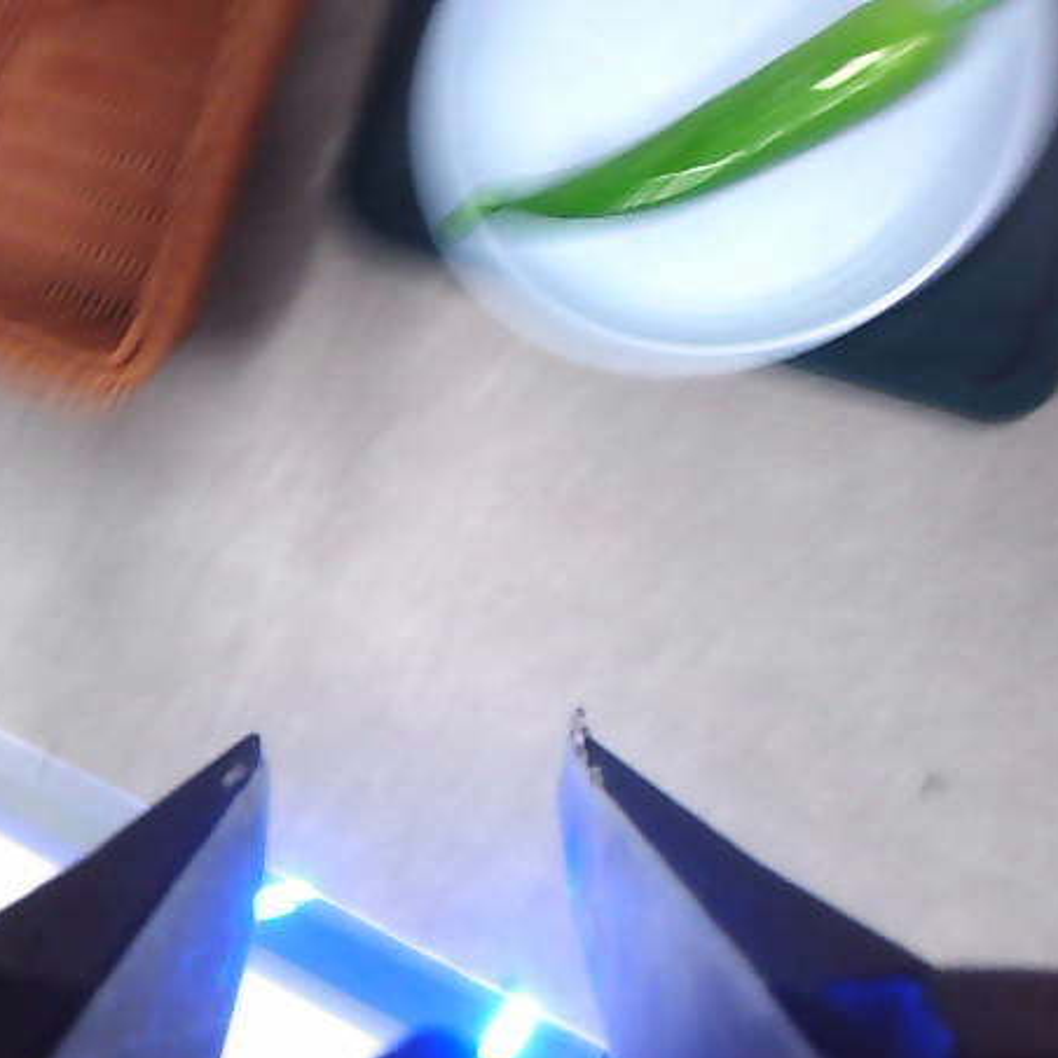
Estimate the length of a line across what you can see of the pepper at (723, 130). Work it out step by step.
True span ≈ 2.8 cm
Edges: (708, 100), (746, 176)
Span in pixels = √((746 − 708)² + (176 − 100)²) = 85 px
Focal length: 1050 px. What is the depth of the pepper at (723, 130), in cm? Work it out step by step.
Distance = focal length × true span ÷ span in pixels = 1050 × 2.8 ÷ 85 = 34.6 cm
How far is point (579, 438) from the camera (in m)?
0.387
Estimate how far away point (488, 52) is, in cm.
38.8
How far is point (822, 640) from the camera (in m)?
0.354
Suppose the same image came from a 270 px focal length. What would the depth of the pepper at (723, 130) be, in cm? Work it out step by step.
Distance = focal length × true span ÷ span in pixels = 270 × 2.8 ÷ 85 = 8.9 cm
